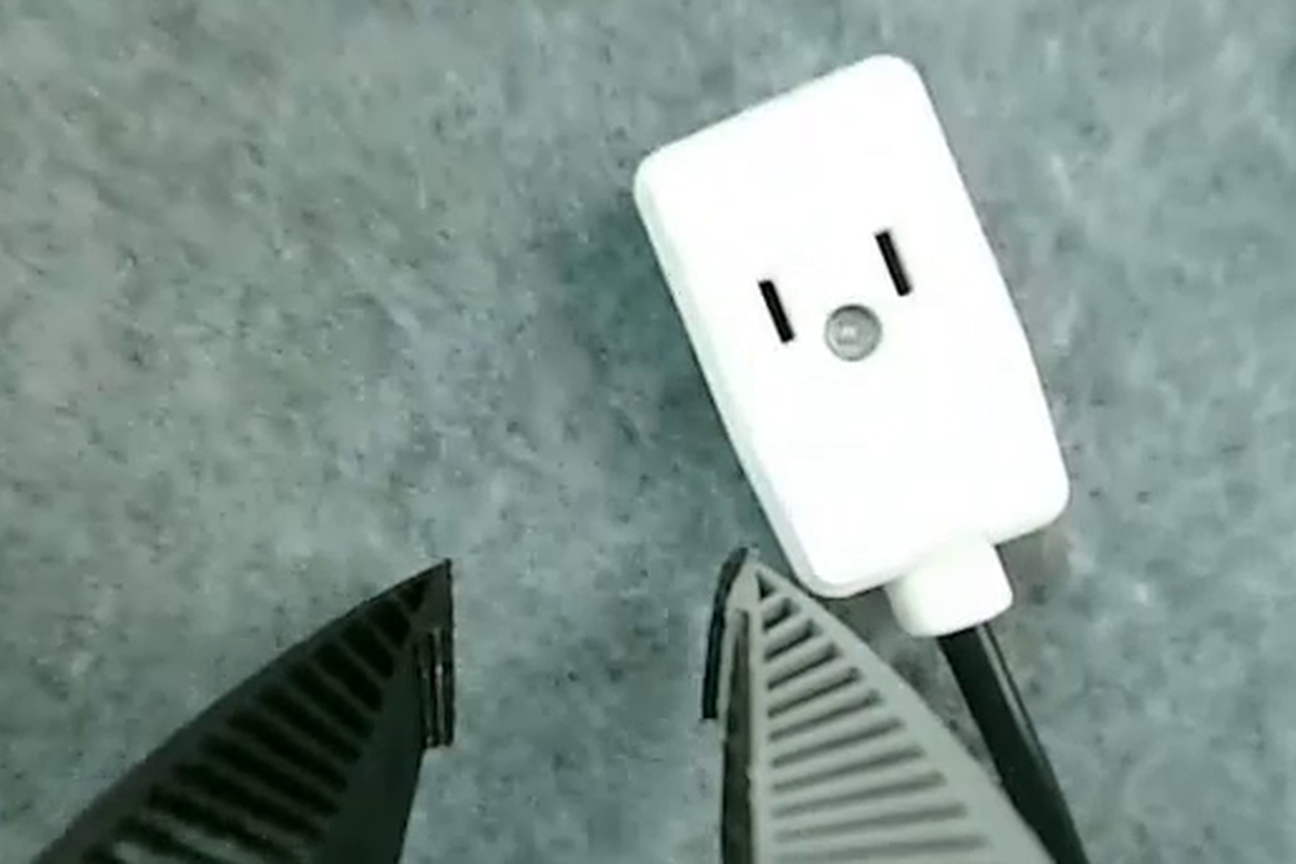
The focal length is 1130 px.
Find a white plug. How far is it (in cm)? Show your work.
Location: (835, 275)
Edges: (764, 103), (973, 623)
Size in the image = √((973 − 764)² + (623 − 103)²) = 560 px
True size ≈ 5.6 cm
Depth = focal length × true size / size in the image = 1130 × 5.6 / 560 = 11.3 cm
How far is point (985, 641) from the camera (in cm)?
12.0
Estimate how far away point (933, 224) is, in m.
0.108
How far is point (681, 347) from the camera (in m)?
0.132
